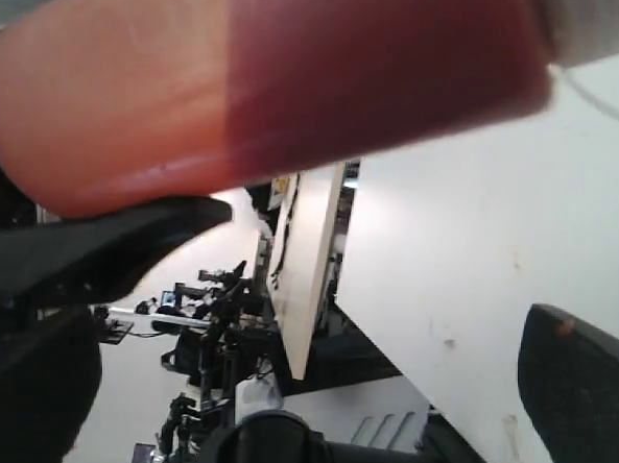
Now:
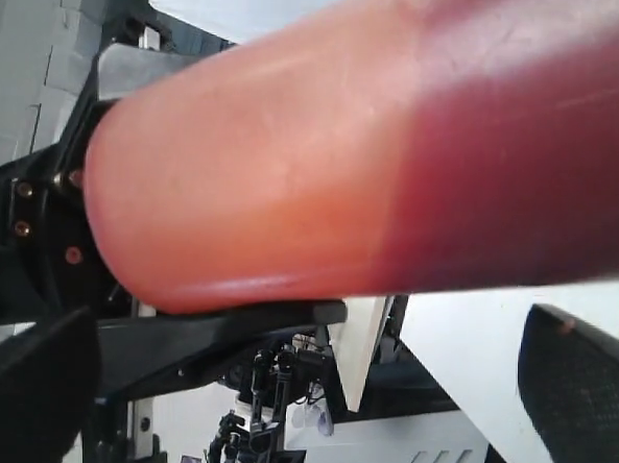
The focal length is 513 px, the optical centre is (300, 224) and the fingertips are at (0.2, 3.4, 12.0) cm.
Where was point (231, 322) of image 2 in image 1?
[124, 219]
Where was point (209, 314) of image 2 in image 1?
[105, 214]
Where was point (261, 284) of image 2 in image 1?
[145, 177]
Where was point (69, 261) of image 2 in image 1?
out of view
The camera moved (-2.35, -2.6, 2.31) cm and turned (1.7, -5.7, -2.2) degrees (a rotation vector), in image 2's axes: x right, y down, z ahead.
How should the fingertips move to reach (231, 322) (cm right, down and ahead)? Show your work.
In image 1: (124, 219)
Lens distortion: small
Without the rotation = (124, 219) rotated by (-1.7, 5.7, 2.2) degrees = (179, 229)
Disparity in y = 229 - 322 = -93 px
Pixels from centre = 229 - 224 = 5 px
Depth = (focal length * move down - pixels from centre * move ahead) / disparity = (513 * (-2.6) - 5 * 2.31) / (-93) = (-1333.8 - 11.55) / (-93) = -1345.35 / (-93) = 14.5 cm
Right of the camera = (x - centre x) * depth / focal length = (231 - 300) * 14.5 / 513 = -2.0 cm
Down from the camera = (y - centre y) * depth / focal length = (322 - 224) * 14.5 / 513 = 2.8 cm
Offset = (right, down, depth) - fingertips = (-2.0, 2.8, 14.5) - (0.2, 3.4, 12.0) = (-2.2, -0.6, 2.5) cm
Would closing now pinch that exact spot? no
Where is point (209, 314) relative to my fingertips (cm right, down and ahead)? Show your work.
In image 1: (105, 214)
Lens distortion: small
Without the rotation = (105, 214) rotated by (-1.7, 5.7, 2.2) degrees = (162, 223)
Disparity in y = 223 - 314 = -91 px
Pixels from centre = 223 - 224 = -1 px
Depth = (focal length * move down - pixels from centre * move ahead) / disparity = (513 * (-2.6) - (-1) * 2.31) / (-91) = (-1333.8 - (-2.31)) / (-91) = -1331.49 / (-91) = 14.6 cm
Right of the camera = (x - centre x) * depth / focal length = (209 - 300) * 14.6 / 513 = -2.6 cm
Down from the camera = (y - centre y) * depth / focal length = (314 - 224) * 14.6 / 513 = 2.6 cm
Offset = (right, down, depth) - fingertips = (-2.6, 2.6, 14.6) - (0.2, 3.4, 12.0) = (-2.8, -0.8, 2.6) cm
Would closing now pinch that exact spot? no
